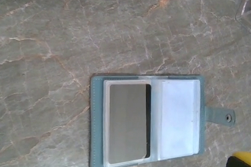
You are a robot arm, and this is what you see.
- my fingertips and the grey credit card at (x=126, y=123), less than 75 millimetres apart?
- No
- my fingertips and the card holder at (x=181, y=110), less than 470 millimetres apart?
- Yes
